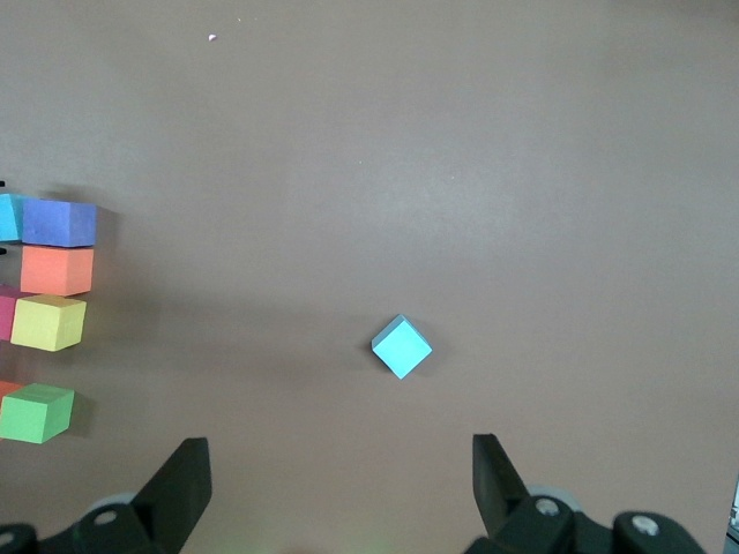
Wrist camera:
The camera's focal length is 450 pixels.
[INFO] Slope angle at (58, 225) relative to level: 2°
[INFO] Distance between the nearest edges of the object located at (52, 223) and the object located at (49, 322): 0.07 meters
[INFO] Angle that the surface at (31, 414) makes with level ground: 2°
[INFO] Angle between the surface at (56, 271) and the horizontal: 4°
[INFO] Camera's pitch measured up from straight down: 5°
